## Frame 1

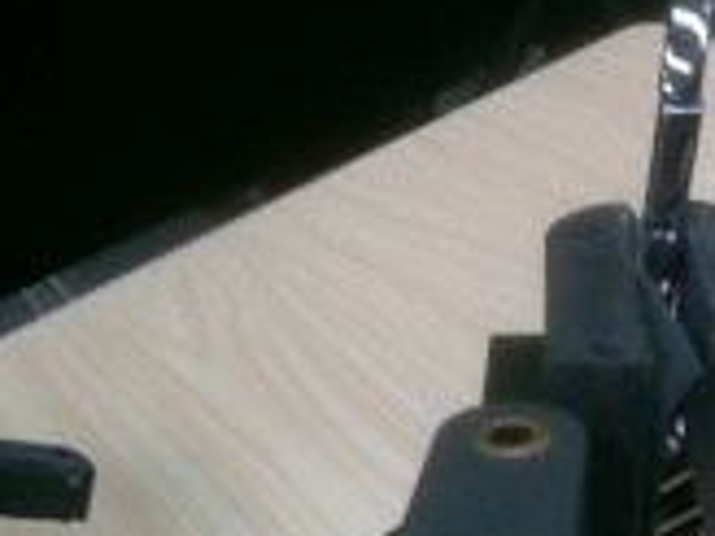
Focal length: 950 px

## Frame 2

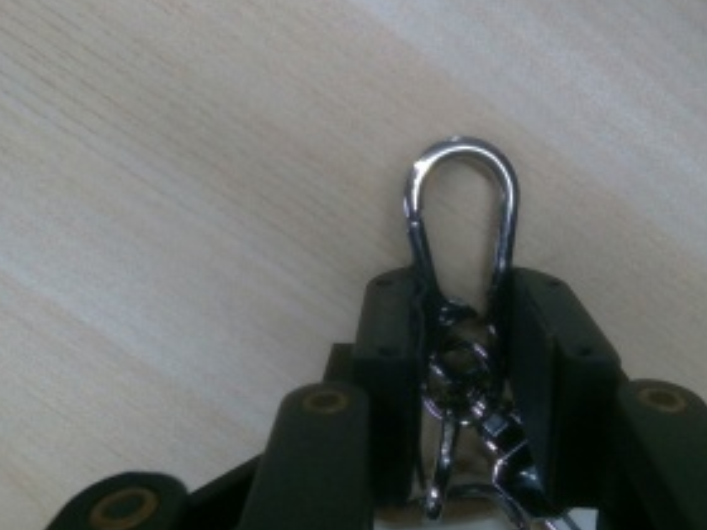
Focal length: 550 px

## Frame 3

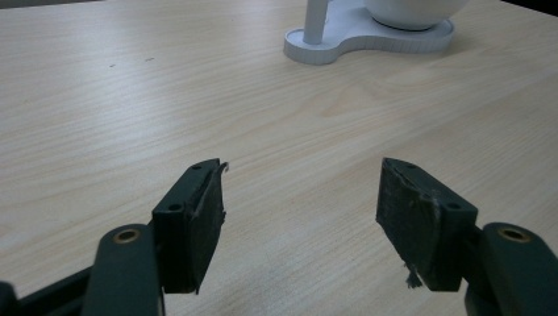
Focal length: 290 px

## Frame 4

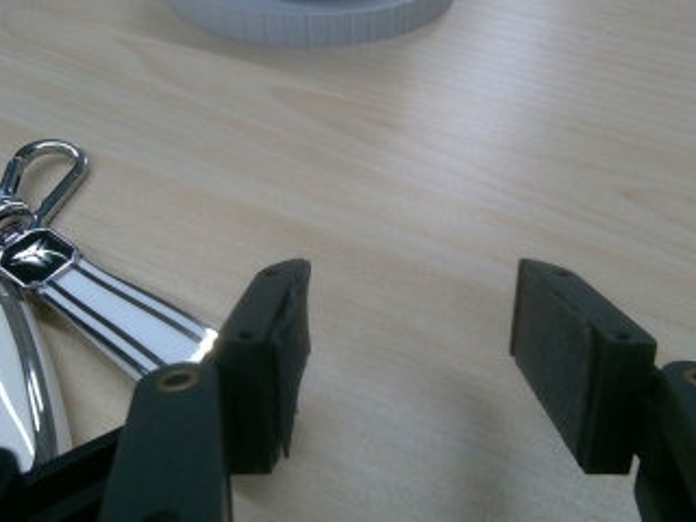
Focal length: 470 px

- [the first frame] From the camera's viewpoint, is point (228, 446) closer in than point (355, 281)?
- Yes.
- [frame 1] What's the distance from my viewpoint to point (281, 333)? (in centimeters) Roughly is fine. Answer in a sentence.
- Point (281, 333) is at a depth of 42 centimetres.
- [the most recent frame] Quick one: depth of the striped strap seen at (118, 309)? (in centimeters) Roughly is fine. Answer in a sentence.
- The estimated depth of the striped strap seen at (118, 309) from the camera is 12 centimetres.
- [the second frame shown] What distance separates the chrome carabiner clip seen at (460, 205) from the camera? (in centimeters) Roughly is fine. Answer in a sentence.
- From the lens, the chrome carabiner clip seen at (460, 205) is about 11 centimetres away.
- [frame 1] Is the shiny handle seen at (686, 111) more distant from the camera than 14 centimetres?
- No.
